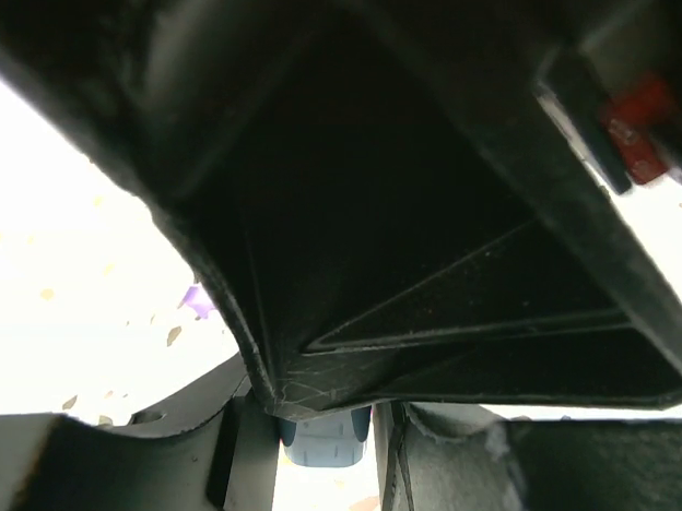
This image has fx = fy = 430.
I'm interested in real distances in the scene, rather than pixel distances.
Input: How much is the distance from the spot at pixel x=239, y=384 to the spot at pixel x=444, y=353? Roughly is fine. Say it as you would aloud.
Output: five centimetres
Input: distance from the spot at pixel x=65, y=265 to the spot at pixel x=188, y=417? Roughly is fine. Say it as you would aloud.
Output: forty-one centimetres
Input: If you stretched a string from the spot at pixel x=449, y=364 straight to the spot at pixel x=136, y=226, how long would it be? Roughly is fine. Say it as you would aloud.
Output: forty-one centimetres
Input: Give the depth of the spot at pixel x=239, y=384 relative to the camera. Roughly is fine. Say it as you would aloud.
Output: ten centimetres
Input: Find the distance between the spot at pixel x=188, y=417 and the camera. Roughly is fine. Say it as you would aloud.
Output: seven centimetres
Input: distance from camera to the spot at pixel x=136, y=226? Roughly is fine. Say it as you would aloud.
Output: forty-one centimetres
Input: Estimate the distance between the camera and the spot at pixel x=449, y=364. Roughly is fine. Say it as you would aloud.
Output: seven centimetres
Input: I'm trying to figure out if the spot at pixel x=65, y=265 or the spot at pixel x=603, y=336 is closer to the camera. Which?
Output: the spot at pixel x=603, y=336
